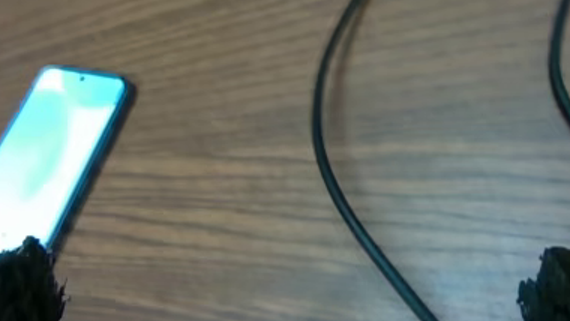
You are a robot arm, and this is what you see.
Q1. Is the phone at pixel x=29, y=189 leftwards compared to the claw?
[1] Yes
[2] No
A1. 1

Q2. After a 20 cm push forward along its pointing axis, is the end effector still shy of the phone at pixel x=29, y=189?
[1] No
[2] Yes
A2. 1

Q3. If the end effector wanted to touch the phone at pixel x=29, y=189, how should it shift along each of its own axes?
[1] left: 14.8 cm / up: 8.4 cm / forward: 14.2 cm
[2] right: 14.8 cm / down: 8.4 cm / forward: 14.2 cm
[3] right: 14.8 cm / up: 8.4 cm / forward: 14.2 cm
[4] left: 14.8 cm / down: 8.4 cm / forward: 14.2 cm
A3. 4

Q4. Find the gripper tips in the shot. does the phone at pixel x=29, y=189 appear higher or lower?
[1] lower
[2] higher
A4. 2

